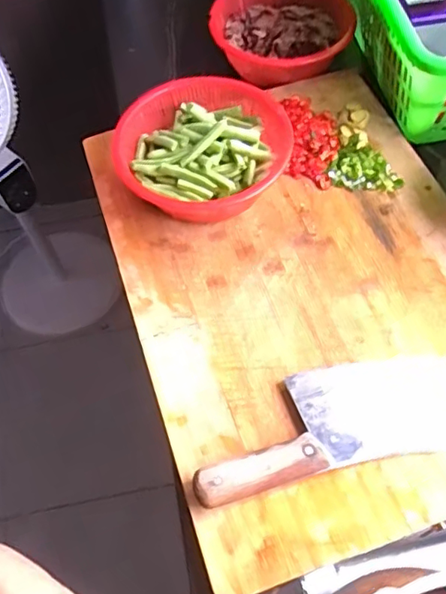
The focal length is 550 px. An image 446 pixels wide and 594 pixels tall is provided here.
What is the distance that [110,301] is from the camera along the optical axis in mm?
1429

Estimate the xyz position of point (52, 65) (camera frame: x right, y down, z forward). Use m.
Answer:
(-0.367, -0.499, 1.193)

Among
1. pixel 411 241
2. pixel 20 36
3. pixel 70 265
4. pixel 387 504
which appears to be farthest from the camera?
pixel 70 265

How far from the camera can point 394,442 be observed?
433mm

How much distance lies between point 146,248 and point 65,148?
1.03 metres

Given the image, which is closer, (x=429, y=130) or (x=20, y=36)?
(x=429, y=130)

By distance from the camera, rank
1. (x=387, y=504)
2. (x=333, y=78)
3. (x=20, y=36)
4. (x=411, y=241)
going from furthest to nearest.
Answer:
(x=20, y=36)
(x=333, y=78)
(x=411, y=241)
(x=387, y=504)

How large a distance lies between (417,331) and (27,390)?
1.18 meters

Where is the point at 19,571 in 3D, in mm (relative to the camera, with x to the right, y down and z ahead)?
(-100, 136, 271)

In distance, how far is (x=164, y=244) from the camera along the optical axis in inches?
21.66

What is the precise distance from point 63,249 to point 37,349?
270 millimetres

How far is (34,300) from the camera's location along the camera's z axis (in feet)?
4.57

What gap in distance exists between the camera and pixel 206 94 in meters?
0.58

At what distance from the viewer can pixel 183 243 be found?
1.821 ft

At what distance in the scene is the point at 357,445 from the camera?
0.43 metres

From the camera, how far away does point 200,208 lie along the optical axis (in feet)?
1.69

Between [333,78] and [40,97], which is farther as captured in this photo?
[40,97]

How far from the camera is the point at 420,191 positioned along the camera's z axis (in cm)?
56.8

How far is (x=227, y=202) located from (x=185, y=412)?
19.4cm

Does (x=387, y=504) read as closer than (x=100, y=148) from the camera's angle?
Yes

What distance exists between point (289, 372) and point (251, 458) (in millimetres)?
88

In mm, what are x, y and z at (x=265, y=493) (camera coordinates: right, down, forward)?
(33, 153, 426)

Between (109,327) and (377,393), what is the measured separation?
3.430 ft
